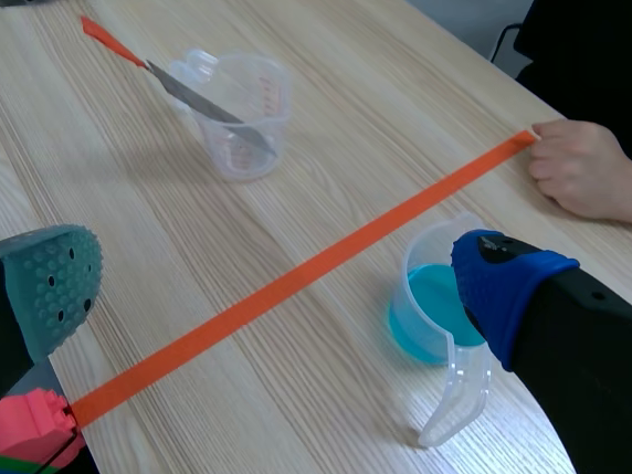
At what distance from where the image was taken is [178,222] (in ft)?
1.317

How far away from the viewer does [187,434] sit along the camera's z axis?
0.309 m

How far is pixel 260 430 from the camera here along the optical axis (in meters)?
0.314

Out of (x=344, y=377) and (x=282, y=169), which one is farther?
(x=282, y=169)

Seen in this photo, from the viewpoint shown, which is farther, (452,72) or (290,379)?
(452,72)

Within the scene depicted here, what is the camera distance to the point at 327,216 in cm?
42.1

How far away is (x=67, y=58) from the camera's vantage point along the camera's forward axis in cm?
50.5

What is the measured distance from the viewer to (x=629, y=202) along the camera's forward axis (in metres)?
0.416

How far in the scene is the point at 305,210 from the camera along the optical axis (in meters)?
0.422

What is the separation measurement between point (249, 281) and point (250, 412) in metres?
0.108

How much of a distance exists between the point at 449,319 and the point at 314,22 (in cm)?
44.6

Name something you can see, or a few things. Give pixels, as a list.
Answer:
- blue-liquid cup [431, 314]

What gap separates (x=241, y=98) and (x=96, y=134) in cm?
15.9

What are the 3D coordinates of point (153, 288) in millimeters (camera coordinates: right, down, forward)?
(-137, 44, 365)

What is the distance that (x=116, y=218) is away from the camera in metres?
0.397

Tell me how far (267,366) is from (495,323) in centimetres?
26.6

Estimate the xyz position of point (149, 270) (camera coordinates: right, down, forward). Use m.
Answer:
(-0.144, 0.029, 0.373)

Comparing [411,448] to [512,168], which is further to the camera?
[512,168]
